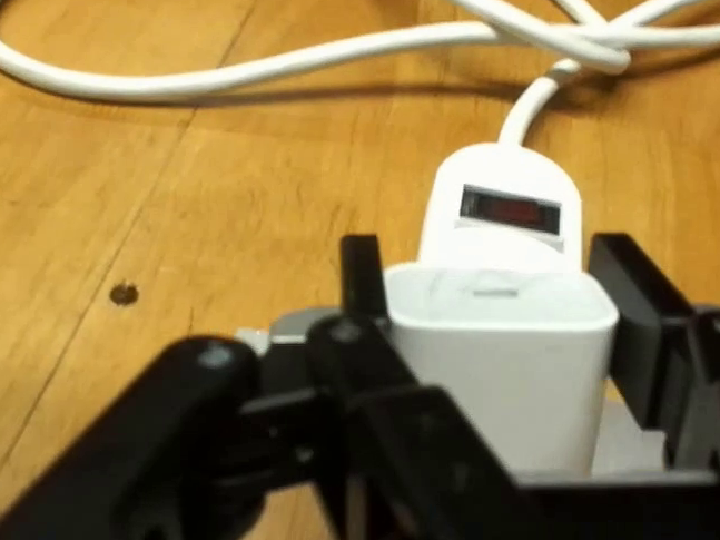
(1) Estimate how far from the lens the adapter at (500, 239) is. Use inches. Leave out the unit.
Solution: 10.1
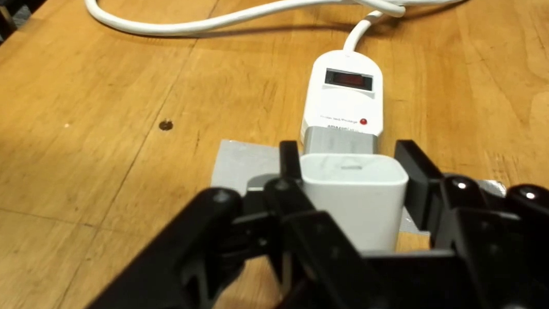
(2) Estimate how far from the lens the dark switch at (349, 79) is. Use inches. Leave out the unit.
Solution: 10.0
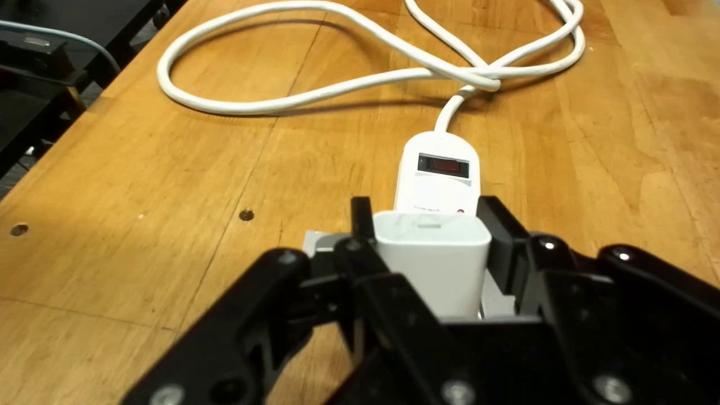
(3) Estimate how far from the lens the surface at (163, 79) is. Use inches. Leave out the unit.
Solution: 13.4
